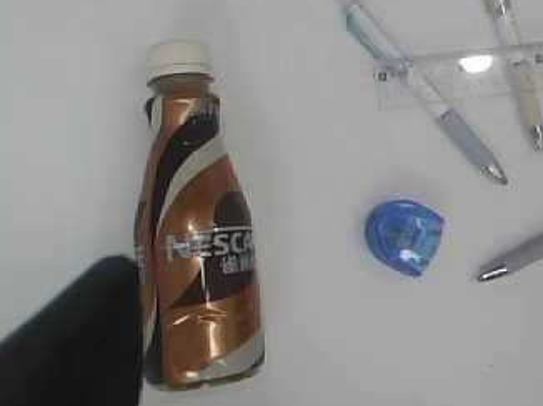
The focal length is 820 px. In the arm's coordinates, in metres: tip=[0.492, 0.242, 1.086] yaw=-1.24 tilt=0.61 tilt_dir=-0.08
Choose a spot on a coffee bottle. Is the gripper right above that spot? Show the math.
Coffee bottle: at (197, 227)
Going straight down, the gripper lands at: (183, 268)
Offset right in the picture ≈ 0.005 m
Offset up in the picture ≈ 0.018 m
Picture right, in the arm's axes = (cos(yaw), sin(yaw)) = (cos(-1.24), sin(-1.24)) = (0.325, -0.946)
Picture up, in the arm's axes = (-sin(yaw), cos(yaw)) = (0.946, 0.325)
Move = offset right · picture right + offset up · picture up = 0.005 · (0.325, -0.946) + 0.018 · (0.946, 0.325) = (0.019, 0.001) m
Goal = tip + move = (0.492, 0.242) + (0.019, 0.001) = (0.511, 0.243) m
Distance to move = √(0.019² + 0.001²) = 0.019 m
Lined up (within 0.02 m)? 0.019 < 0.02, so yes
